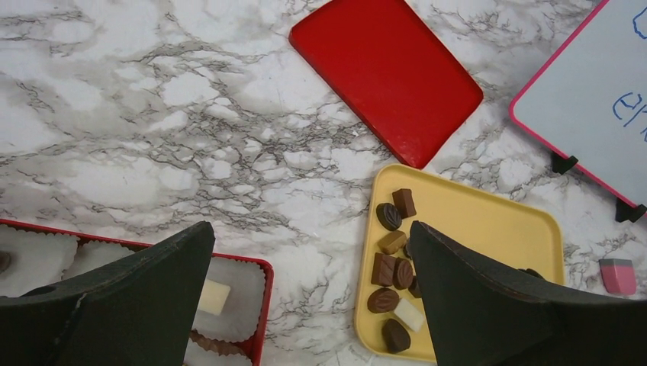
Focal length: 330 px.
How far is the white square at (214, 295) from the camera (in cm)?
29.7
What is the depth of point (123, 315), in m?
0.08
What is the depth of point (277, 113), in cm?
39.3
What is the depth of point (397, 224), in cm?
38.9
